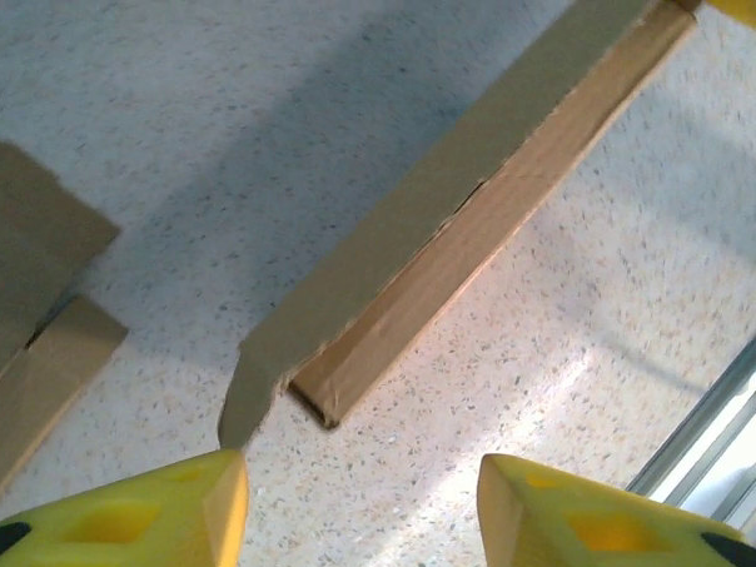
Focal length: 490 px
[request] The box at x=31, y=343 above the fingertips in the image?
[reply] yes
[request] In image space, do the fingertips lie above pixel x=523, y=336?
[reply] no
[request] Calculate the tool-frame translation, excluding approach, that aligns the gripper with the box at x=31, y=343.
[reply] left by 18.2 cm, down by 6.9 cm
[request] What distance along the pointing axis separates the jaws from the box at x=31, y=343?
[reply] 15.5 cm
